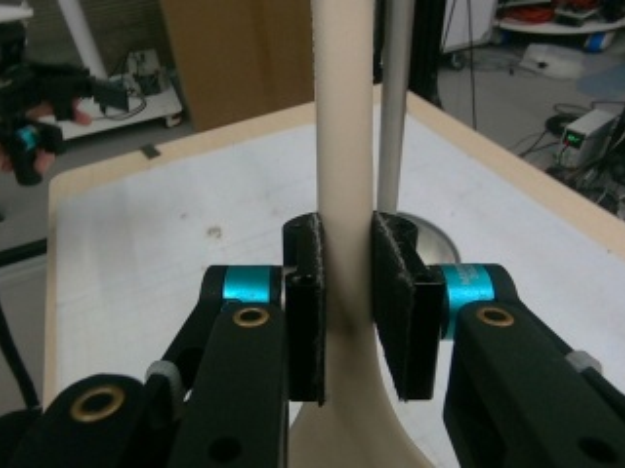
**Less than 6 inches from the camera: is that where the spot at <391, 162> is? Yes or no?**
No

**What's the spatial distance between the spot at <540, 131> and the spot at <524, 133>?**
About 2.6 inches

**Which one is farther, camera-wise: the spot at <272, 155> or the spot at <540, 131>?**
The spot at <540, 131>

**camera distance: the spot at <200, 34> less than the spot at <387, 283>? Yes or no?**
No

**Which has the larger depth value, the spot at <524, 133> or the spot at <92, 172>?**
The spot at <524, 133>

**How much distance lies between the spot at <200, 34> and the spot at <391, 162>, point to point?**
About 68.3 inches

